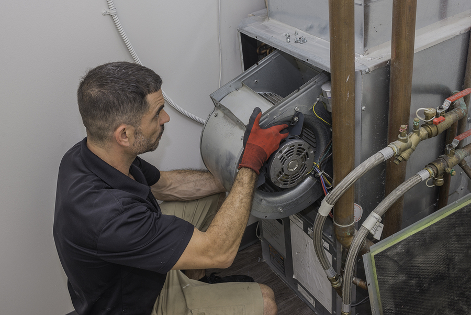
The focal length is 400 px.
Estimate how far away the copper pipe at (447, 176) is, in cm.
125.0
